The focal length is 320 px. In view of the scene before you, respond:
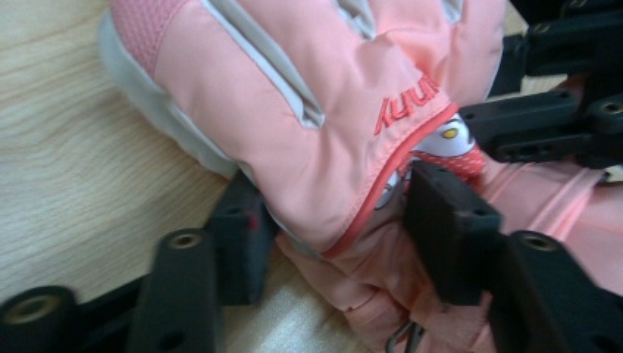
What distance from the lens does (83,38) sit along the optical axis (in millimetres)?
113

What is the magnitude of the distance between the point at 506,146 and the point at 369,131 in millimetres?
40

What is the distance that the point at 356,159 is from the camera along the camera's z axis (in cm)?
8.4

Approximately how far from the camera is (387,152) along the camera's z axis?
3.31 inches

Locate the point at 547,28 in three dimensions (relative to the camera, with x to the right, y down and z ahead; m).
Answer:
(0.092, -0.058, 0.123)

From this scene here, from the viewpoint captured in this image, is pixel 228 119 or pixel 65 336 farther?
pixel 228 119

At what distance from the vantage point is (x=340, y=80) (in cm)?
8.3

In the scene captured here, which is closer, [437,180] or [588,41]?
[437,180]

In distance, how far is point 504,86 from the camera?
0.389 ft

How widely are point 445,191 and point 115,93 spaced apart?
0.370 feet

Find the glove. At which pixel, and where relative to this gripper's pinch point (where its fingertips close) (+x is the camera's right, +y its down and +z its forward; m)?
[309, 111], offset (-0.010, -0.025, -0.029)

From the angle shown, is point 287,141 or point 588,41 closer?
point 287,141

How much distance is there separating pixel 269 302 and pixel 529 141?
0.094m

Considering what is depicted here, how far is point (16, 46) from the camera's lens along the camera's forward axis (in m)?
0.104

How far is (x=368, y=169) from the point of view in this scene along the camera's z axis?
0.083 meters

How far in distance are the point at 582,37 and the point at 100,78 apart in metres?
0.177

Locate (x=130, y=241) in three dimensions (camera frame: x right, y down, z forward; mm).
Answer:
(-56, 20, 98)

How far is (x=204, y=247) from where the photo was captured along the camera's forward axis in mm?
65
